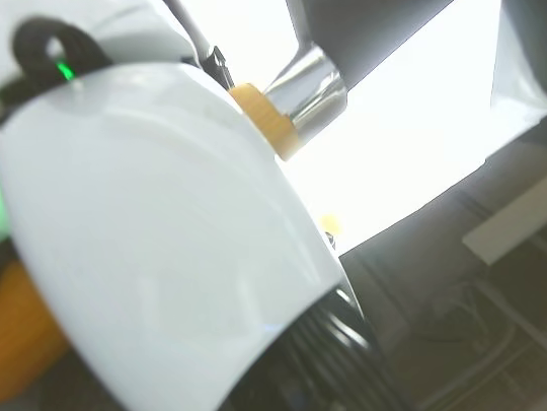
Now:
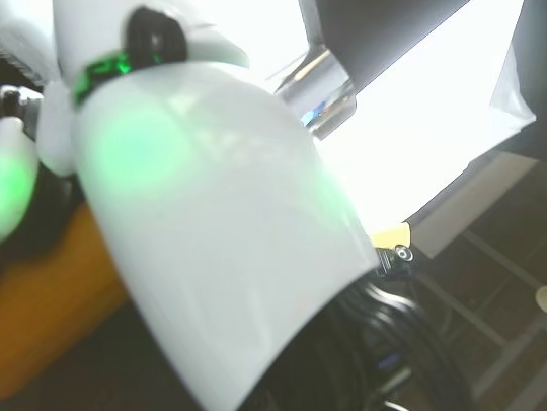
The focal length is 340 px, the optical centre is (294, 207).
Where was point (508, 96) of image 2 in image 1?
[517, 84]
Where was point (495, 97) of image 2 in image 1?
[502, 87]
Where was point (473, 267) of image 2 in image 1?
[542, 278]
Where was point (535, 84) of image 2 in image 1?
out of view
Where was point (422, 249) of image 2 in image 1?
[479, 253]
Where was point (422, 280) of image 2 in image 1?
[482, 288]
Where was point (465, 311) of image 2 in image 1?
[529, 326]
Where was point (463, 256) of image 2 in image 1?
[531, 265]
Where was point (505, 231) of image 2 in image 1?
out of view
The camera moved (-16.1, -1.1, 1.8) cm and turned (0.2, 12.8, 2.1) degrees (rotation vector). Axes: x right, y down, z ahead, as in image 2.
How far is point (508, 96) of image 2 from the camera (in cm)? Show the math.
Match in image 1: (517, 84)
Lens distortion: too large to triangulate
Depth by eye: about 61.6 cm
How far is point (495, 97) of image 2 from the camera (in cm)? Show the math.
Match in image 1: (502, 87)
Lens distortion: too large to triangulate
Depth by eye: about 59.7 cm
